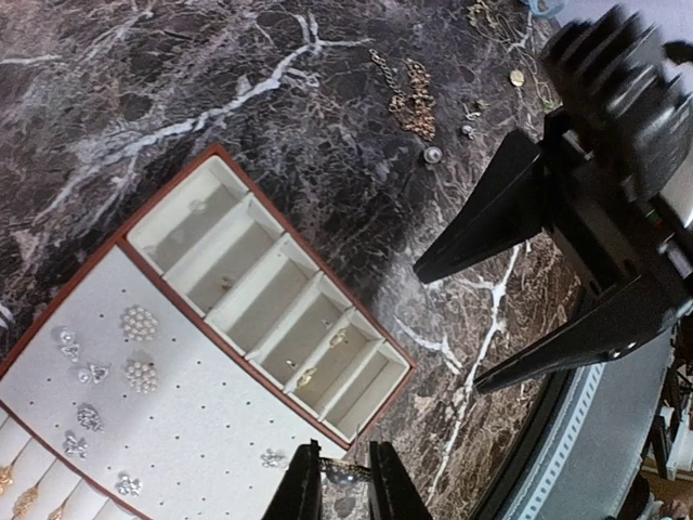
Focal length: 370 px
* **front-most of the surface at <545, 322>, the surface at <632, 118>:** surface at <632, 118>
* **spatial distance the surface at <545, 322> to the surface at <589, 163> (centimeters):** 22
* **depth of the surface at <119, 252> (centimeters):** 13
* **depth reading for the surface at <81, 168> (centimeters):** 14
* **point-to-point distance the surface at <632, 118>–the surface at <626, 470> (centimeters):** 71
